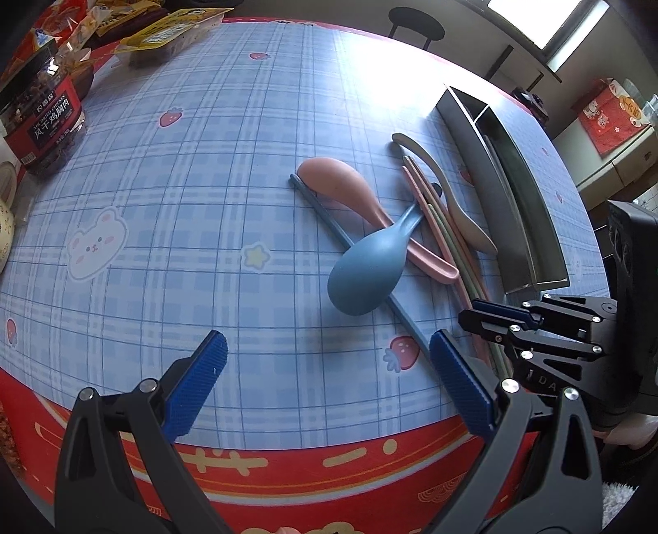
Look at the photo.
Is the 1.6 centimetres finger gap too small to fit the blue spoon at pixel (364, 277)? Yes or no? yes
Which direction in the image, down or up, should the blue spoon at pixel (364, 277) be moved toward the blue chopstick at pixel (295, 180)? up
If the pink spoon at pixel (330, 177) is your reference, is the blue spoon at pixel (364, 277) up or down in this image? down
